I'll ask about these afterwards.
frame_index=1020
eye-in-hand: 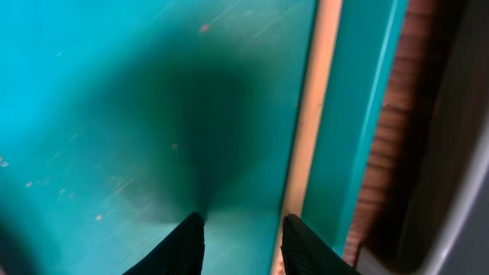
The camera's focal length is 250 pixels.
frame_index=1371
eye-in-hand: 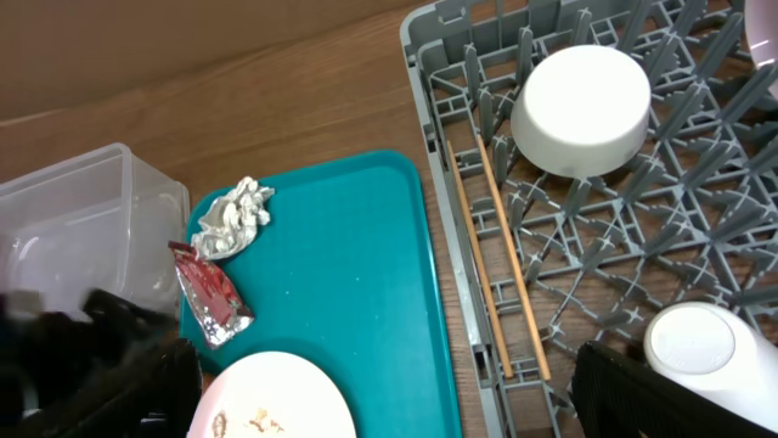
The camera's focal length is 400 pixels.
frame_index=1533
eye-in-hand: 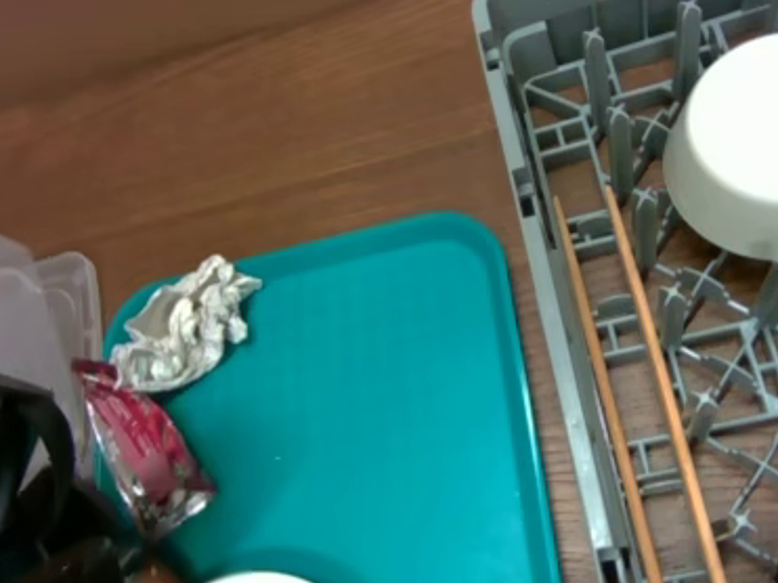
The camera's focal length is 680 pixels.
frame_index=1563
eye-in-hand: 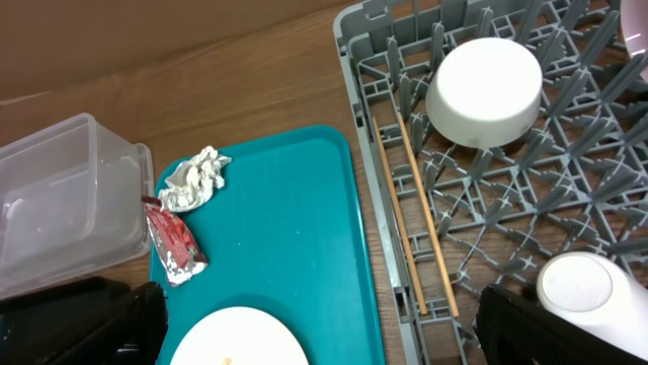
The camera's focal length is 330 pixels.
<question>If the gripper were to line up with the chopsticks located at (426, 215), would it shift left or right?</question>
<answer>right</answer>
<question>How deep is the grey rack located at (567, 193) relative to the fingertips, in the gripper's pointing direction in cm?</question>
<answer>20.9 centimetres</answer>
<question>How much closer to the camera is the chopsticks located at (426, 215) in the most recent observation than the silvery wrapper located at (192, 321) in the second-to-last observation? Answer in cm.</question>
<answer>9.8 centimetres</answer>
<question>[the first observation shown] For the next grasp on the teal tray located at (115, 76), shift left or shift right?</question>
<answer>left</answer>
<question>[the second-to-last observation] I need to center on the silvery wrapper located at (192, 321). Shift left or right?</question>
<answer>left</answer>
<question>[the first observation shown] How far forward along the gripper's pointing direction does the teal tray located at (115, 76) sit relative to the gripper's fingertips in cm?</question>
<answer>1.5 centimetres</answer>
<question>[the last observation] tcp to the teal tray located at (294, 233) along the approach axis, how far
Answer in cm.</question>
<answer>29.0 centimetres</answer>
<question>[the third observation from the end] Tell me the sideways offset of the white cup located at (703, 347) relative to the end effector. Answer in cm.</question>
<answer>right: 19.0 centimetres</answer>
